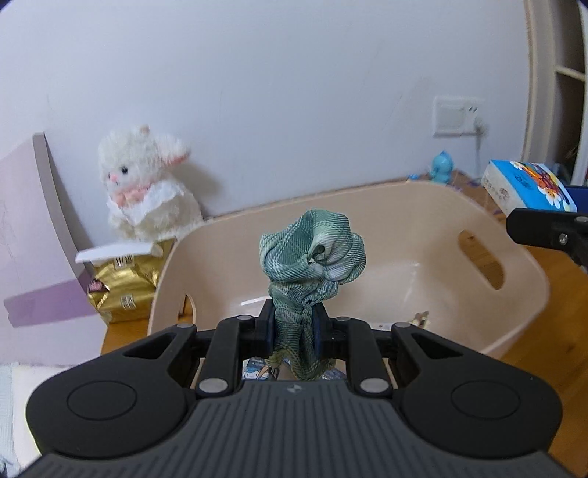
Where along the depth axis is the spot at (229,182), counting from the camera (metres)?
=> Approximately 0.497m
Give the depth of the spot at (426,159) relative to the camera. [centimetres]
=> Approximately 55.2cm
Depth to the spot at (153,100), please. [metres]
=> Approximately 0.377m
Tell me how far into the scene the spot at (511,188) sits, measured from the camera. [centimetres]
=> Approximately 11.4cm
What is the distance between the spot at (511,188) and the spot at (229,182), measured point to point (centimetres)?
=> Approximately 45.9cm
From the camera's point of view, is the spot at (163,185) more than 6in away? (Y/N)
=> Y
